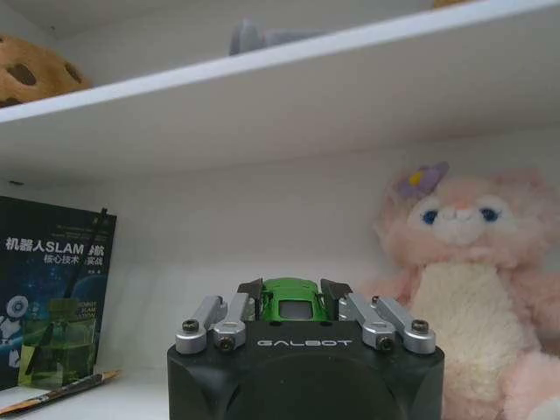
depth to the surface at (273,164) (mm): 540
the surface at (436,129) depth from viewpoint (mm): 438
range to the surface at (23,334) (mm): 475
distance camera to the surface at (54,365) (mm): 451
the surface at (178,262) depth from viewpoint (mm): 564
